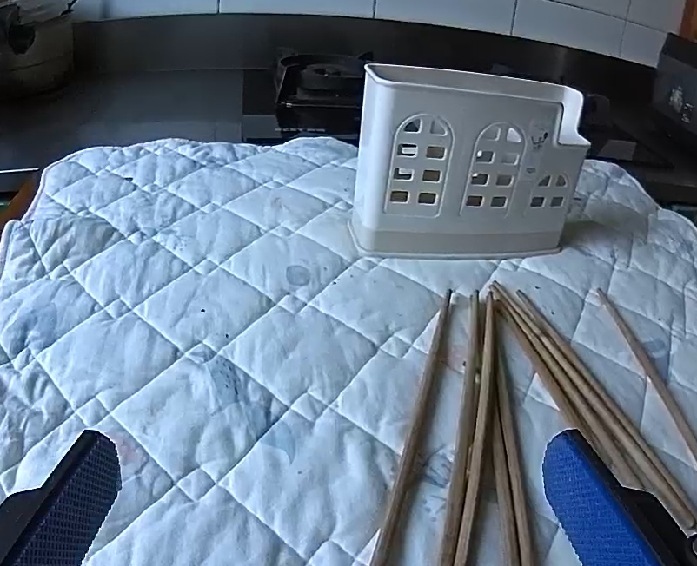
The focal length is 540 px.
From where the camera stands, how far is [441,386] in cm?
31.7

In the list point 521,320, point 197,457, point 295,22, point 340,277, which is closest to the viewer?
point 197,457

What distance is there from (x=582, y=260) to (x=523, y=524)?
297mm

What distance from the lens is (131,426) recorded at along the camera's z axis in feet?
0.879

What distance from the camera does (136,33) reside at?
3.125 ft

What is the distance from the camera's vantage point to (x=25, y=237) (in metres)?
0.385

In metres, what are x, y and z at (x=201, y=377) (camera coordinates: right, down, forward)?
(-0.086, 0.055, 0.303)

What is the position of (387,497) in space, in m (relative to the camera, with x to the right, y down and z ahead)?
(0.019, 0.105, 0.248)

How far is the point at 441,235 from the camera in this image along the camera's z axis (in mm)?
433

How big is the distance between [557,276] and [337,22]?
0.820m

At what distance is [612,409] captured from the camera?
304 mm

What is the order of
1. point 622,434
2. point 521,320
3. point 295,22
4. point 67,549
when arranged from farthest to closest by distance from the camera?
point 295,22, point 521,320, point 622,434, point 67,549

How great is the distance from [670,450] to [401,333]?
0.197 meters

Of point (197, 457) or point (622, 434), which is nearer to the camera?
point (197, 457)

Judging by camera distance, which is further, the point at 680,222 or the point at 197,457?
the point at 680,222

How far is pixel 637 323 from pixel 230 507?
1.102ft

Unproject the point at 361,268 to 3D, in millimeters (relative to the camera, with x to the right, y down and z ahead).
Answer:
(10, -11, 419)

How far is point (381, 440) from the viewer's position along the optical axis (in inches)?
11.04

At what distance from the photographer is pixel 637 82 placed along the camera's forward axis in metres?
1.191

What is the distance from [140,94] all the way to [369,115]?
0.641m

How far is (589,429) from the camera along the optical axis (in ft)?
0.946

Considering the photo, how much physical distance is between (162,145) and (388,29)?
0.666 metres

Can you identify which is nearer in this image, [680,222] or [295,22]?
[680,222]
